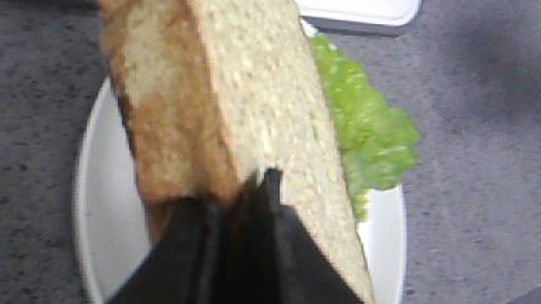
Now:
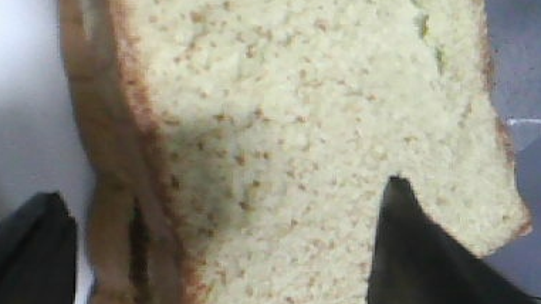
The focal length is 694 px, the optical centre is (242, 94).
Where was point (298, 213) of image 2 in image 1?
hidden
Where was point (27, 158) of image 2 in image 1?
[117, 252]
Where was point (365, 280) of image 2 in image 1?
out of view
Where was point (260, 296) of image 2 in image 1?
out of view
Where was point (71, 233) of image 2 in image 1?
on the gripper
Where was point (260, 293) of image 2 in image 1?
out of view
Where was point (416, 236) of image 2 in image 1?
on the gripper
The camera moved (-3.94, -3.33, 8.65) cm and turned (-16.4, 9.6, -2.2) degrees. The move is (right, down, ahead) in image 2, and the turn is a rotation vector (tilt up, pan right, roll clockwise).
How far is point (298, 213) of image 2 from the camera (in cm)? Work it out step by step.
Match in image 1: hidden, so can't triangulate
Depth ~ 16.7 cm
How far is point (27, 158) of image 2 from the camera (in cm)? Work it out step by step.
Match in image 1: (117, 252)
Lens distortion: small
Without the rotation = (117, 252) rotated by (16.4, -9.6, 2.2) degrees = (-7, 45)
Parallax in y = 45 - 158 = -113 px
Pixels from centre = 45 - 94 = -49 px
Depth = (focal length * move down - pixels from centre * move ahead) / parallax = (694 * (-3.33) - (-49) * 8.65) / (-113) = (-2311.02 - (-423.85)) / (-113) = -1887.17 / (-113) = 16.7 cm
